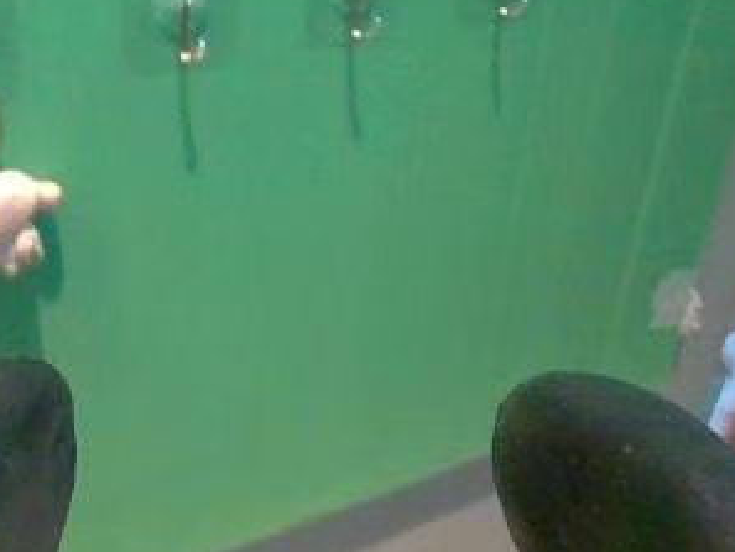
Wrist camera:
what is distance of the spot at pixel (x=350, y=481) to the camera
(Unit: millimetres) 584 mm.
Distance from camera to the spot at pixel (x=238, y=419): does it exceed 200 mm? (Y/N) Y.
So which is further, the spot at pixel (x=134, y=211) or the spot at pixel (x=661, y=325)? The spot at pixel (x=661, y=325).
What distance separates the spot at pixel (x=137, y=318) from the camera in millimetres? 441 mm.
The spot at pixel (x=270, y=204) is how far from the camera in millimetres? 466 mm.
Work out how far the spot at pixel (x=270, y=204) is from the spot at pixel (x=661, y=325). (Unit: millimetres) 368 mm.
